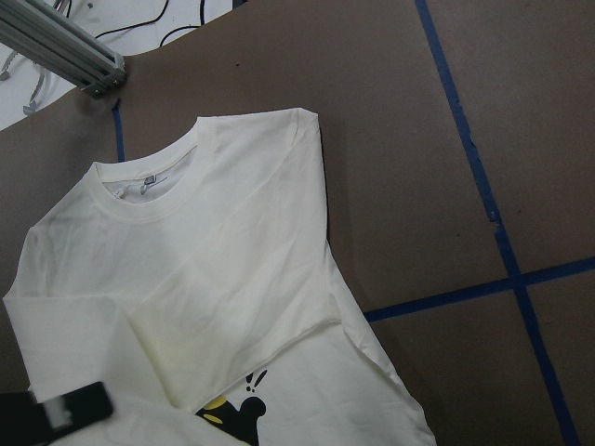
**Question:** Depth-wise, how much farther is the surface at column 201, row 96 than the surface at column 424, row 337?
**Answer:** About 14.7 cm.

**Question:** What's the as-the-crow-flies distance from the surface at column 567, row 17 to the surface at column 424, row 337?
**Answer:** About 31.7 cm.

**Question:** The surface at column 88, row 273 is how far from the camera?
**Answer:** About 54.1 cm.

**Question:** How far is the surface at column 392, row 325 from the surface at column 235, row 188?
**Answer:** About 22.5 cm.

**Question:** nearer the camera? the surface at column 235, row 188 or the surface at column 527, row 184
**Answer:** The surface at column 527, row 184.

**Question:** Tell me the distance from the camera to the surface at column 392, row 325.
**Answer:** About 39.3 cm.

